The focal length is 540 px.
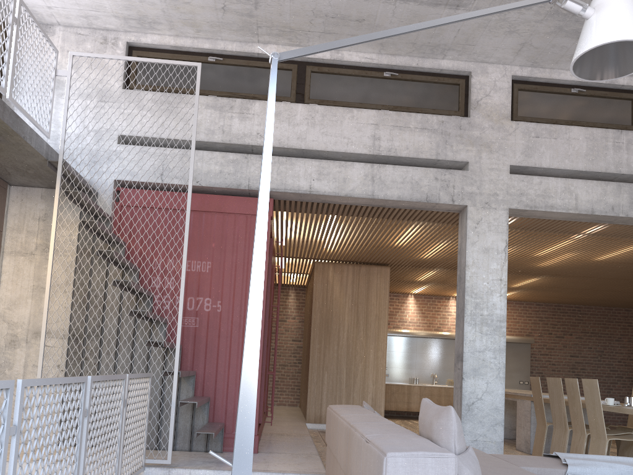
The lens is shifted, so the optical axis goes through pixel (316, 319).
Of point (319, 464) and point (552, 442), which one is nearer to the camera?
point (319, 464)

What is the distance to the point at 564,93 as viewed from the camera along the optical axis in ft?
23.1

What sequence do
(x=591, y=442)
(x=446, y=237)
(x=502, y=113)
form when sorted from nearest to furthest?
1. (x=591, y=442)
2. (x=502, y=113)
3. (x=446, y=237)

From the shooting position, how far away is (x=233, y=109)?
666cm

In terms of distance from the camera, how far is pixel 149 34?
6673mm

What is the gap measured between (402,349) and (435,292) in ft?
5.65

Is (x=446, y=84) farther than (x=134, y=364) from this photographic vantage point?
Yes

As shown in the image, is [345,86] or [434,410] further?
[345,86]

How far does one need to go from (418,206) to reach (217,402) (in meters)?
3.50

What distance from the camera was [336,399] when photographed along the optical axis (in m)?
10.3

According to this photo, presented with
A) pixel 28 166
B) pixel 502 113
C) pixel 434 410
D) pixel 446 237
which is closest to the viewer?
pixel 434 410

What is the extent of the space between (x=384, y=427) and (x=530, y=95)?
18.4 feet

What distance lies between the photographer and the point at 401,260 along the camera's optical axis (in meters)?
10.3

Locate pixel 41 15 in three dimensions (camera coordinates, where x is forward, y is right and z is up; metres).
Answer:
(6.42, -3.26, 3.60)

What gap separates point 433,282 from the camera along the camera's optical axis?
41.3 ft

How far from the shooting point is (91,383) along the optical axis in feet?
11.9

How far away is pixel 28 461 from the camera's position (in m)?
2.78

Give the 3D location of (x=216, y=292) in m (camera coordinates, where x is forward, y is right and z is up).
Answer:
(6.57, -1.21, 0.33)

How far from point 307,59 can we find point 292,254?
4.01 meters

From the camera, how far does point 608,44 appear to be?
305cm

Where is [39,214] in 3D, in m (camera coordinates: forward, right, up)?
(6.40, -3.27, 1.24)

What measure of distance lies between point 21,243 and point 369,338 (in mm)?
6213

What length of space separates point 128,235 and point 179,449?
2.62 meters
